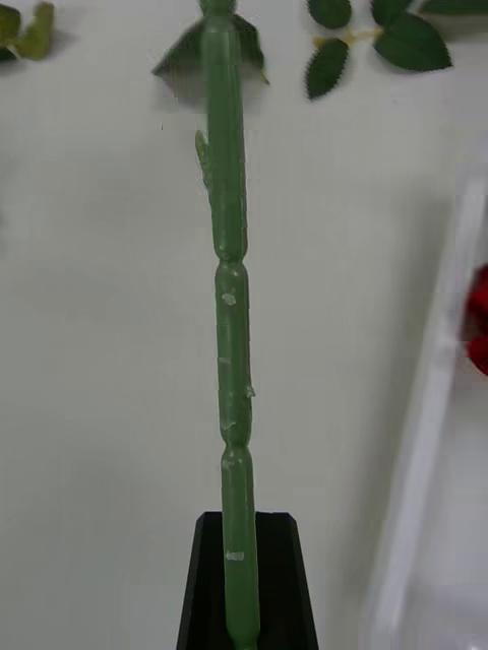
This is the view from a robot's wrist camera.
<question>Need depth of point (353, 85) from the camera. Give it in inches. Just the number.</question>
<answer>12.0</answer>
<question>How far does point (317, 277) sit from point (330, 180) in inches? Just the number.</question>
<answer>3.0</answer>
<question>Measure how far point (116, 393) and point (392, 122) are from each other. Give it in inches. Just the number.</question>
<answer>12.1</answer>
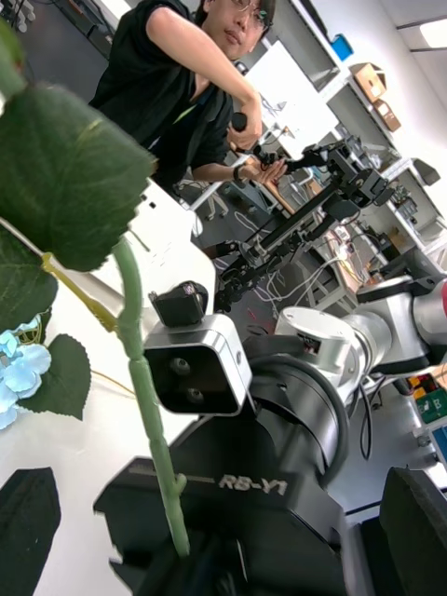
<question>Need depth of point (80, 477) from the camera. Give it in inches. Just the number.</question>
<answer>16.6</answer>
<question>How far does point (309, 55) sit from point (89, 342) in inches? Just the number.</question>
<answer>215.4</answer>
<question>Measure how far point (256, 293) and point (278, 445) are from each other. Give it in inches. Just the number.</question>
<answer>121.5</answer>
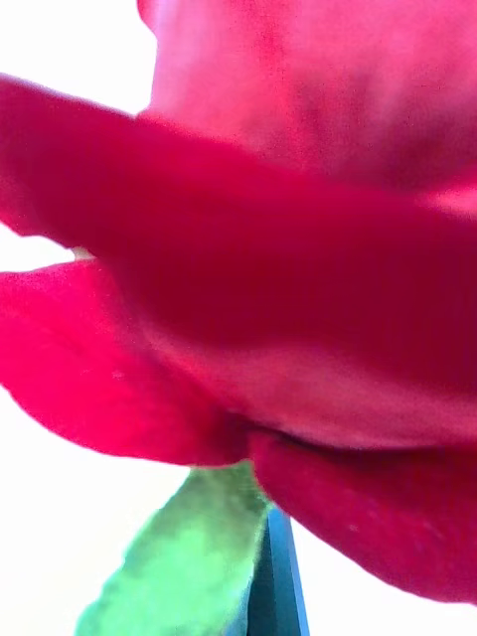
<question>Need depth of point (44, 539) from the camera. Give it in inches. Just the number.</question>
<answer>12.4</answer>
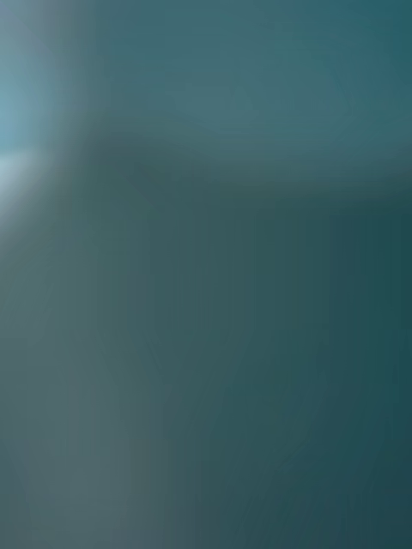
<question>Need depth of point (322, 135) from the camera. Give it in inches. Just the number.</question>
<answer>3.7</answer>
